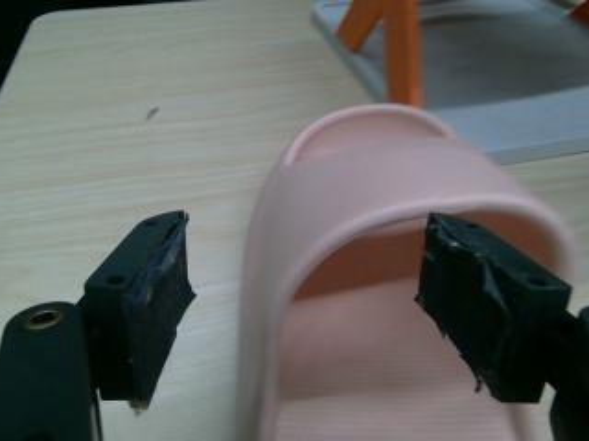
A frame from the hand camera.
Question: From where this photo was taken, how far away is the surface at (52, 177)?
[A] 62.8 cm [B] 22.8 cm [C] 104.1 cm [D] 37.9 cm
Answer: B

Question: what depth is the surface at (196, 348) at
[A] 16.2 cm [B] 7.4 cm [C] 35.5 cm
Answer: A

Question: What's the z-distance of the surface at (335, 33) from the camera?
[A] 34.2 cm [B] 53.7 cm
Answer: A

